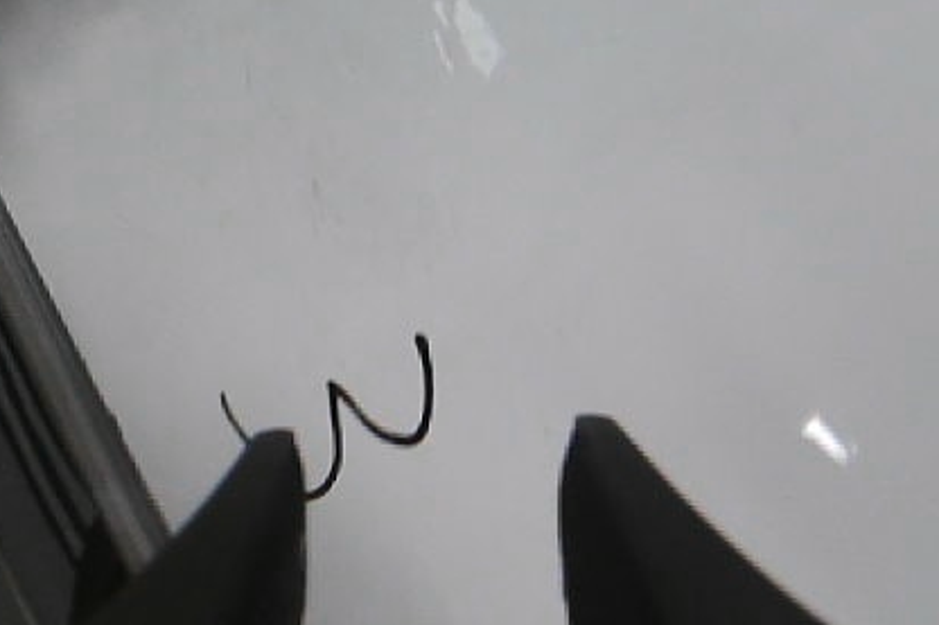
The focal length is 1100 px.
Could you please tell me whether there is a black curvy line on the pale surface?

Yes, there is.

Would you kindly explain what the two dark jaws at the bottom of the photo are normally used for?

They are normally used for grasping and holding objects.

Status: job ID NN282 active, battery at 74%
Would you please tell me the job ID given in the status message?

NN282

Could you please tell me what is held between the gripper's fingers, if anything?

The gripper isn't holding anything between its fingers.

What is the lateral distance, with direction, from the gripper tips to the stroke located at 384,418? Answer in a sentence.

Taken left-right from the claw, the stroke located at 384,418 is located 1.7 cm left.

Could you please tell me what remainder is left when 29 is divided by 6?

The remainder is 5 when 29 is divided by 6.

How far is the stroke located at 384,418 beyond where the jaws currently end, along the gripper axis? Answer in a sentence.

Along the gripper's pointing direction, the stroke located at 384,418 lies ahead of the fingertips by 20.7 cm.

